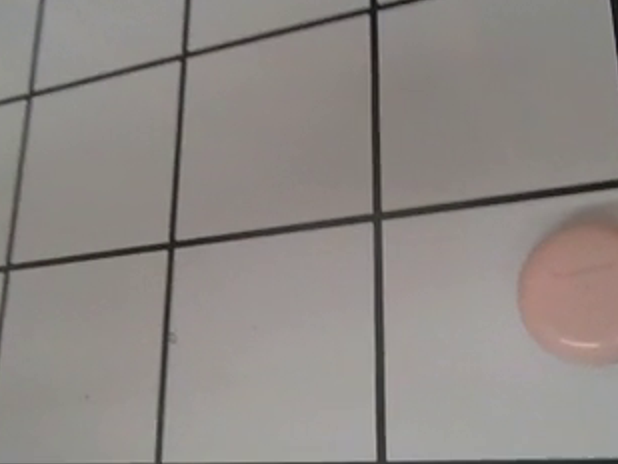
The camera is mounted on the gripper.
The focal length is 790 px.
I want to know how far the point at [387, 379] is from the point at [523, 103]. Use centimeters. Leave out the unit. 12.2
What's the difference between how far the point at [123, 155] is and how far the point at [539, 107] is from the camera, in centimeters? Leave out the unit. 8.0
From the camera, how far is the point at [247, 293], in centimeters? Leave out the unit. 34.1
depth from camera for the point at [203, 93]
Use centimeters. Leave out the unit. 38.7
